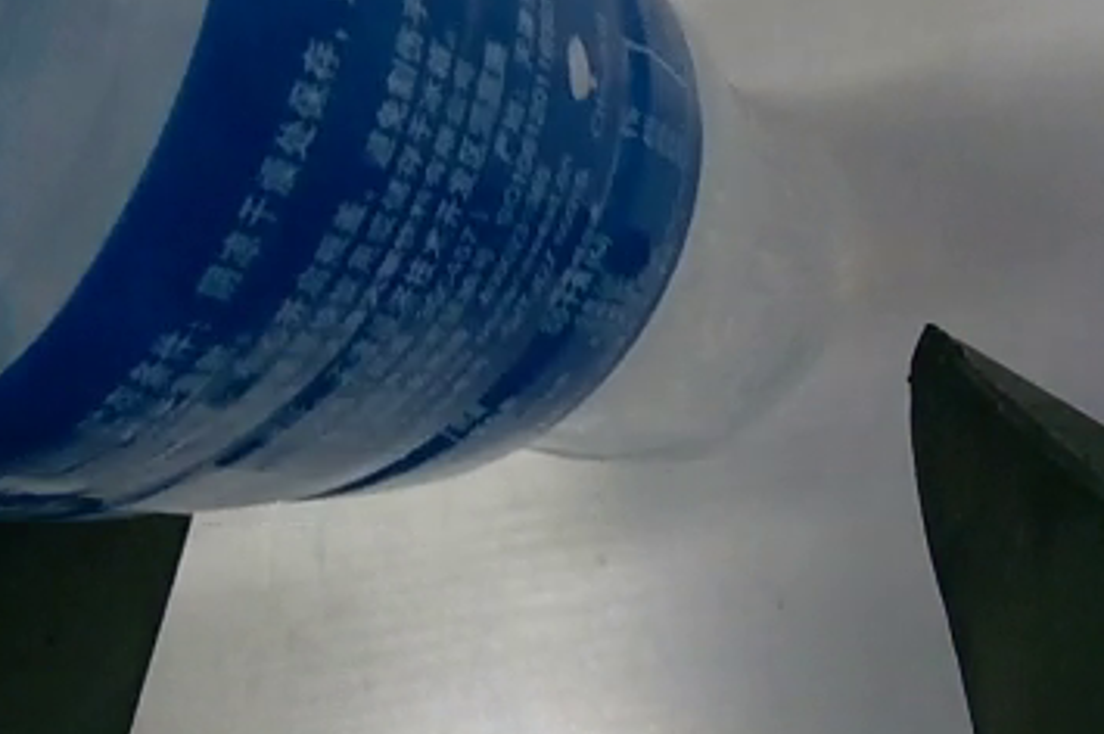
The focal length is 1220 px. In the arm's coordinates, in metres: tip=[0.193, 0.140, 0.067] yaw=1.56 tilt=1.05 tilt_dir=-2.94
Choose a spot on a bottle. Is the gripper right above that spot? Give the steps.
Bottle: pixel (122, 101)
Spot straight below the gripper: (556, 368)
Gap right in the picture ≈ 0.013 m (as if seen from straight overhead; perspective puts the point's pixel left of the landing spot)
Gap up in the picture ≈ 0.012 m
Picture right, in the arm's axes = (cos(yaw), sin(yaw)) = (cos(1.56), sin(1.56)) = (0.011, 1.000)
Picture up, in the arm's axes = (-sin(yaw), cos(yaw)) = (-1.000, 0.011)
Move = gap right × picture right + gap up × picture up = 0.013 × (0.011, 1.000) + 0.012 × (-1.000, 0.011) = (-0.012, 0.013) m
New position = tip + move = (0.193, 0.140) + (-0.012, 0.013) = (0.181, 0.153) m
Distance to move = √((-0.012)² + 0.013²) = 0.018 m
Lined up (within 0.02 m)? 0.018 < 0.02, so yes
